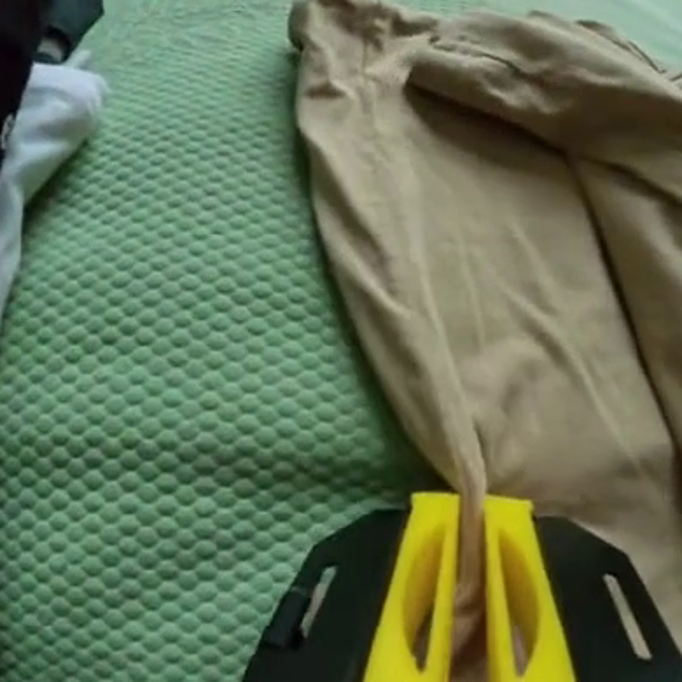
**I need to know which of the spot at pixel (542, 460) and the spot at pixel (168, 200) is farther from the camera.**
My answer is the spot at pixel (168, 200).

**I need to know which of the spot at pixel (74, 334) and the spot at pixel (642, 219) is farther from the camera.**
My answer is the spot at pixel (642, 219).

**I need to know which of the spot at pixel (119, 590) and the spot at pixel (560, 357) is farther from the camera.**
My answer is the spot at pixel (560, 357).

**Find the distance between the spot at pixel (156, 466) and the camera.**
Approximately 6.5 inches.

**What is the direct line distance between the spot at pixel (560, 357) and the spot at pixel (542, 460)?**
approx 1.9 inches

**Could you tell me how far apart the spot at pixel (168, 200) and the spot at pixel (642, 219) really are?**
It's about 8.3 inches.

